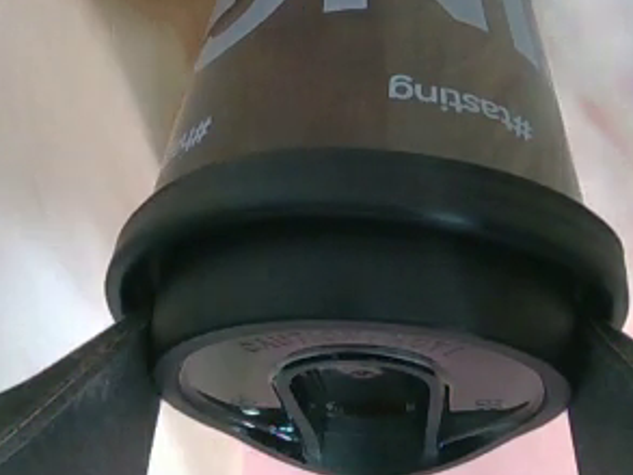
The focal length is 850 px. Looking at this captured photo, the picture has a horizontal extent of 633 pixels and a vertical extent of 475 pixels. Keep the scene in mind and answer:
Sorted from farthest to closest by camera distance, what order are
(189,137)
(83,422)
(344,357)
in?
(189,137) → (344,357) → (83,422)

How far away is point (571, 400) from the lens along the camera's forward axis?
137mm

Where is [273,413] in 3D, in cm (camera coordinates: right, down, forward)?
(-0.8, 3.1, 15.3)

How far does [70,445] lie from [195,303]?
31 millimetres

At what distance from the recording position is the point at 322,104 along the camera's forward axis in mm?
135

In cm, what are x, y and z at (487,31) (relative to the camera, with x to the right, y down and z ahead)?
(3.1, -3.8, 15.4)

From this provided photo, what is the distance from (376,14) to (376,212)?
4.8cm

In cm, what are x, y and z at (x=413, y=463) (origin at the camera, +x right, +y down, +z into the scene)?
(1.8, 4.2, 15.9)

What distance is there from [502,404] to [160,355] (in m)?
0.056

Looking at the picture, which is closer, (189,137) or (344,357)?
(344,357)

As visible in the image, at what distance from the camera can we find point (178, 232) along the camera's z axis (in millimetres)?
130

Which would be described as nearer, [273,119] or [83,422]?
[83,422]

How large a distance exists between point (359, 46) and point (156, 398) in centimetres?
6.8

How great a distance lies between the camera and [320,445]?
15.5 centimetres

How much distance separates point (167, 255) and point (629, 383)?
7.2 centimetres

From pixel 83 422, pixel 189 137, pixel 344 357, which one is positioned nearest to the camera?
pixel 83 422

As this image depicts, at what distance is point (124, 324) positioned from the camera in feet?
0.440

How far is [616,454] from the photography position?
0.113 m

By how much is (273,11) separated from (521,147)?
54 mm

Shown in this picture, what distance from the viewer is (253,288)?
122 millimetres

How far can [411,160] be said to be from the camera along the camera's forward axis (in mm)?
122

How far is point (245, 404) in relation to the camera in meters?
0.150

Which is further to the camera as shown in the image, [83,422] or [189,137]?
[189,137]
